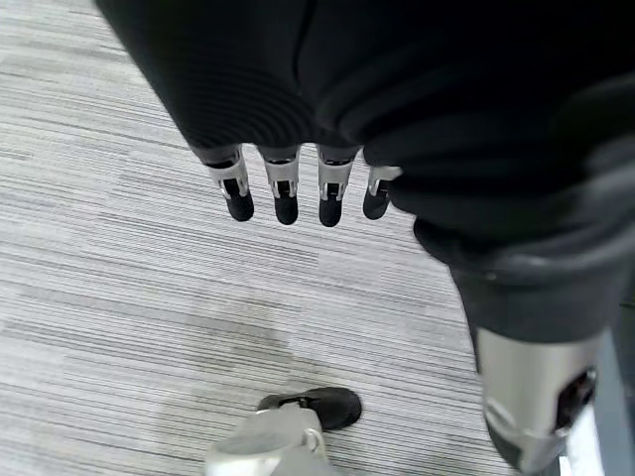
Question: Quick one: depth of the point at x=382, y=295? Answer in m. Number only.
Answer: 0.65

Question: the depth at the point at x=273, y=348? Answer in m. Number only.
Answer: 0.59

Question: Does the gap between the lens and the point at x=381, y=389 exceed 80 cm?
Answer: Nope

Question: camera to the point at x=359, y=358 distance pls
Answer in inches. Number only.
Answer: 24

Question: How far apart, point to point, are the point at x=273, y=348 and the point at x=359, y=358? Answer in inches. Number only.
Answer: 7

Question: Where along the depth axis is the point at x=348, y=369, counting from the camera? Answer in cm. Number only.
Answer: 59

